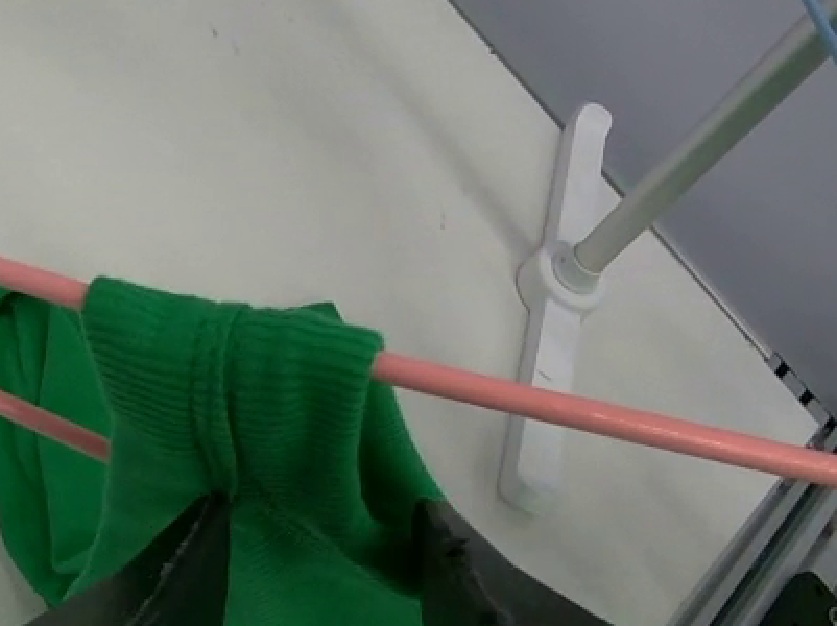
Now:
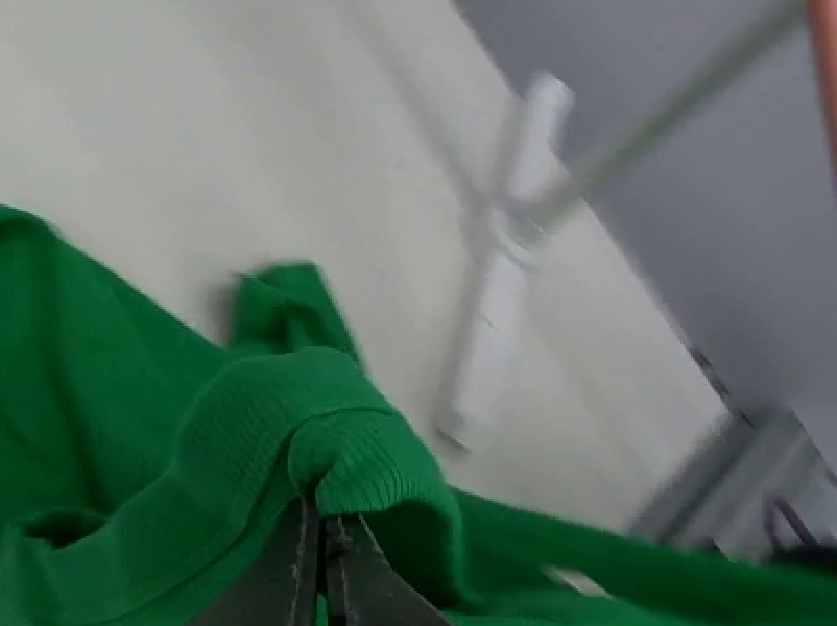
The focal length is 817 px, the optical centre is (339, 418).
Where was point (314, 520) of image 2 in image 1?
on the gripper
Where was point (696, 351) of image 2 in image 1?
[774, 359]
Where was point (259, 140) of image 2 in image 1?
[300, 228]
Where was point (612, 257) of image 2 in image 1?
[674, 279]
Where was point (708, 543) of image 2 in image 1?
[805, 577]
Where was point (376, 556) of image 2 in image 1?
on the gripper
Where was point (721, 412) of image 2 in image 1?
[808, 425]
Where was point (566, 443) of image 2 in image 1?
[640, 486]
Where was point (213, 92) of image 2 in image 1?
[251, 188]
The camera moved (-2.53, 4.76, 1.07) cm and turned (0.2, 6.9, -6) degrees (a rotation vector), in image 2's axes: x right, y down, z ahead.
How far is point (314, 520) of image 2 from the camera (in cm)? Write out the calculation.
In image 1: it moves with the camera, so can't triangulate
Estimated depth ≈ 13.3 cm
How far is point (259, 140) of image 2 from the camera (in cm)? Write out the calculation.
In image 1: (300, 228)
Lens distortion: small
Corrected for the turn = (300, 228) rotated by (-0.2, -6.9, 6) degrees = (221, 221)
Shift in y = 221 - 140 = 81 px
Pixels from centre = 221 - 418 = -197 px
Depth = (focal length * move down - pixels from centre * move ahead) / shift = (817 * 4.76 - (-197) * 1.07) / 81 = (3888.92 - (-210.79)) / 81 = 4099.71 / 81 = 50.6 cm
